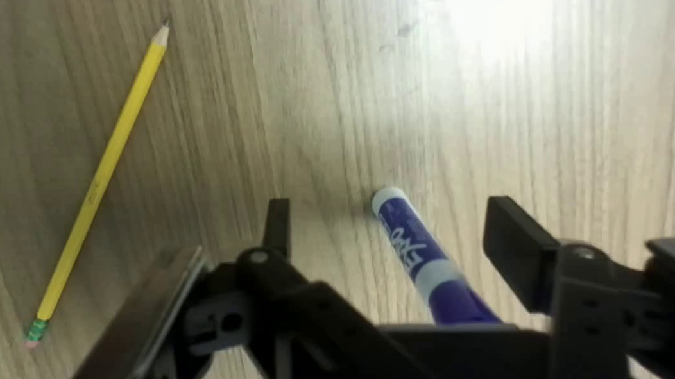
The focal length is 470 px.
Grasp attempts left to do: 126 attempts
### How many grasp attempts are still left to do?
There are 126 grasp attempts left to do.

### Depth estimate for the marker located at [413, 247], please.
~17.9cm

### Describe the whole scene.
A camera looks down at a pale wood-grain surface with a bright glare near the top right. A yellow pencil lies on the left, and a purple marker with white parts lies between the black fingers of a gripper at the bottom.

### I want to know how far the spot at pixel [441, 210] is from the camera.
~25.0cm

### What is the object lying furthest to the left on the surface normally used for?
Writing or drawing

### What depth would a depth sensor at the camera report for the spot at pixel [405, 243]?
~18.6cm

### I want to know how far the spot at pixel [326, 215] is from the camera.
~24.6cm

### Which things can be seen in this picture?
A yellow pencil, a purple and white marker, and the black fingers of a gripper are in view.

